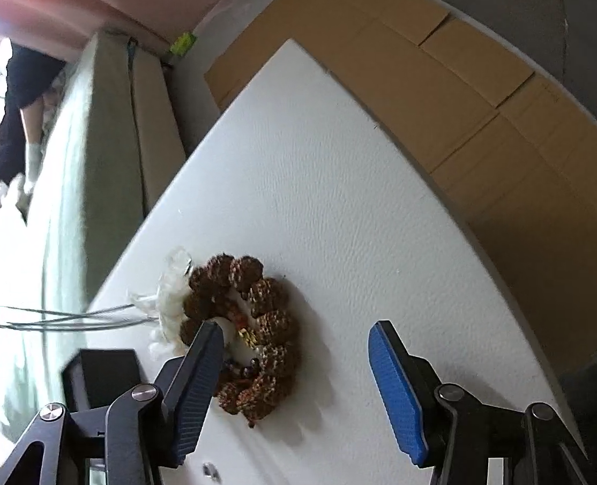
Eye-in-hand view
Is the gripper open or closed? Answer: The gripper is open.
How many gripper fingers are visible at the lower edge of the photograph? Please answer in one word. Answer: Two
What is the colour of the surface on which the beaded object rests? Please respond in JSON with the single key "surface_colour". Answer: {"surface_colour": "white"}
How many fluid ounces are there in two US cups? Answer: There are 16 US fluid ounces in two US cups.
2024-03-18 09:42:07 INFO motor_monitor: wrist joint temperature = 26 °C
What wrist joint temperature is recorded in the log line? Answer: The recorded wrist joint temperature is 26 °C.
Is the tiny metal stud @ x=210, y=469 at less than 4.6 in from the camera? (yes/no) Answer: No
